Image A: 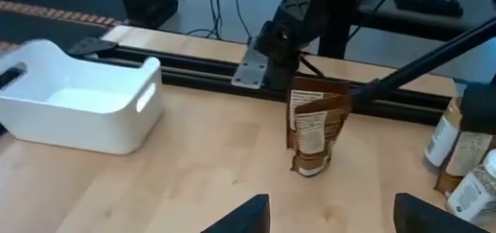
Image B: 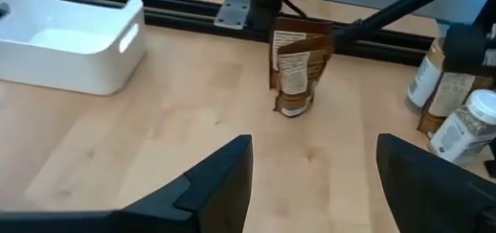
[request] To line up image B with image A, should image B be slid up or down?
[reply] Down.
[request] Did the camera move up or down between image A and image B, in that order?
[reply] Down.
